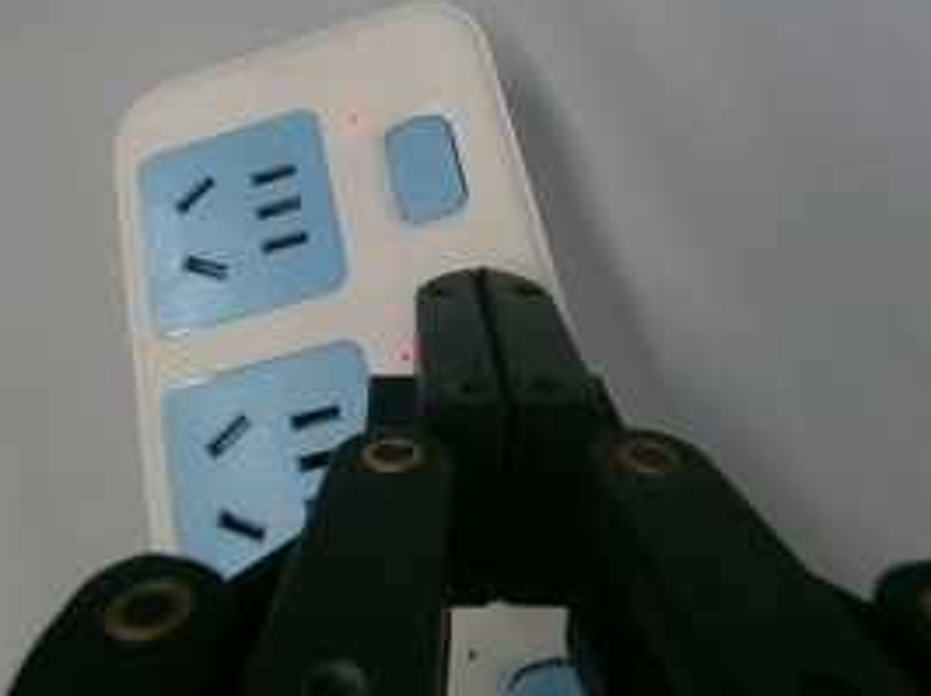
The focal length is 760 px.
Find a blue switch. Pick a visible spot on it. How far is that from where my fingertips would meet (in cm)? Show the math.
Where the fingertips would meet: pixel (458, 320), depth ≈ 11.2 cm
Blue switch: pixel (428, 176), depth ≈ 12.3 cm
Forward = object depth − fingertip depth = 12.3 − 11.2 = 1.1 cm
Right of the fingertips ≈ -0.4 cm
Down from the fingertips ≈ -2.3 cm
Total distance = √(forward² + right² + down²) = √(1.1² + (-0.4)² + (-2.3)²) = 2.6 cm
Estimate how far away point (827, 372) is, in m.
0.128
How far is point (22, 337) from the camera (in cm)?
16.6
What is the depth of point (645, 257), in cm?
14.1
